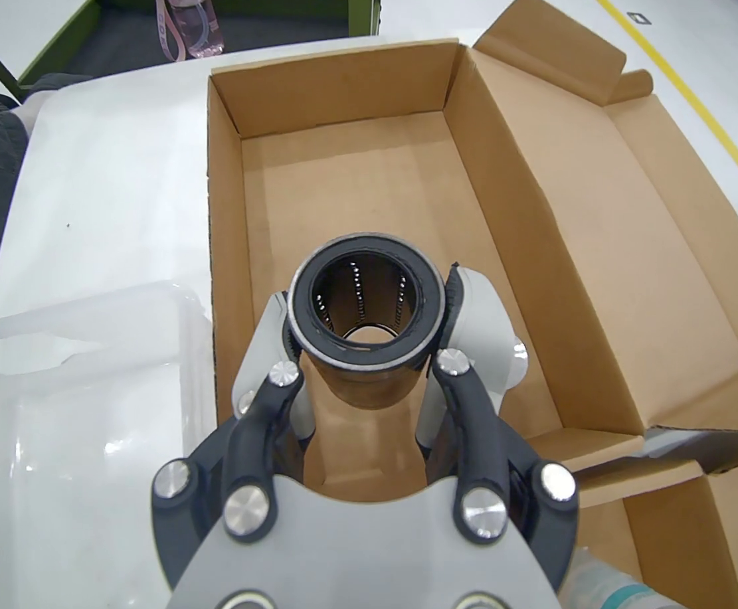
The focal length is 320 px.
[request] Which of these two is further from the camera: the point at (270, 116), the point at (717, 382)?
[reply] the point at (270, 116)
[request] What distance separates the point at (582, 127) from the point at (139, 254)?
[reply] 41.2 centimetres
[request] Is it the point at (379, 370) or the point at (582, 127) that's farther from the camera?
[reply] the point at (582, 127)
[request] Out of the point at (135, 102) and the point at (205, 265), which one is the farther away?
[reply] the point at (135, 102)
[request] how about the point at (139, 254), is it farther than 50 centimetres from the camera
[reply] no
